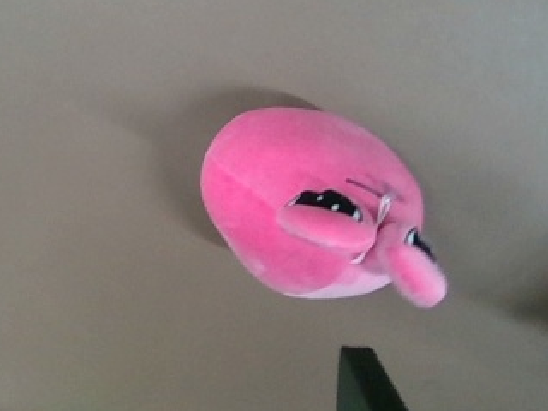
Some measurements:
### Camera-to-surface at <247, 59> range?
56.8cm

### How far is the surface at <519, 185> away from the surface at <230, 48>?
29.0cm

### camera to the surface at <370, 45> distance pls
57.4cm

